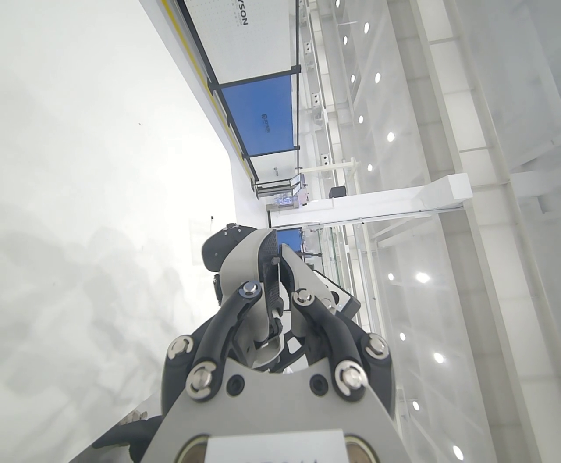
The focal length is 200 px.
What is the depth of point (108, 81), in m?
0.231
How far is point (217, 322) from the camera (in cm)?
7.8
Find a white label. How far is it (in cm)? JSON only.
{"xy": [316, 446], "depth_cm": 4.6}
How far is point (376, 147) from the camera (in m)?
3.941
